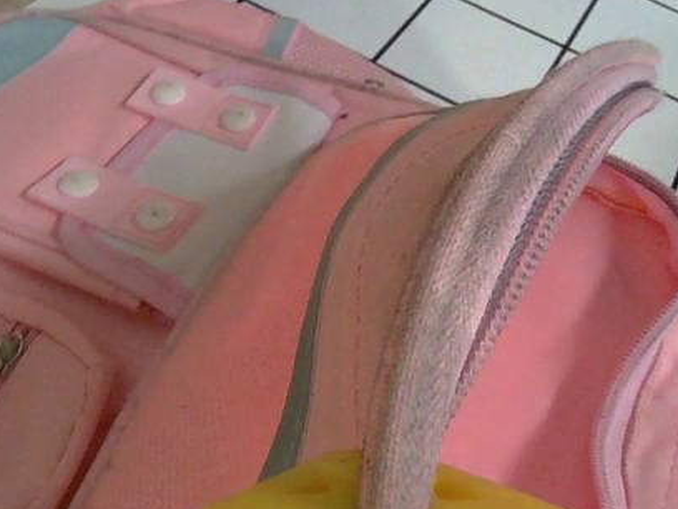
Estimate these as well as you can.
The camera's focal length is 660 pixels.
Q1. What's the distance to the backpack @ 130,351 from the camera position? Give it in cm.
A1. 25.6 cm.

Q2. camera to the point at 673,160 distance pls
Give it in cm.
A2. 40.4 cm.

Q3. depth from camera for the point at 216,413
Give it in cm.
A3. 21.5 cm.

Q4. The point at 185,300 or the point at 409,85: which one is farther away from the camera?
A4. The point at 409,85.

Q5. Please tell me the depth of the point at 628,195 as seen from the camera. Give it in cm.
A5. 22.4 cm.

Q6. How much is the distance from the point at 673,160 to the point at 185,300? Give it in cm.
A6. 31.7 cm.

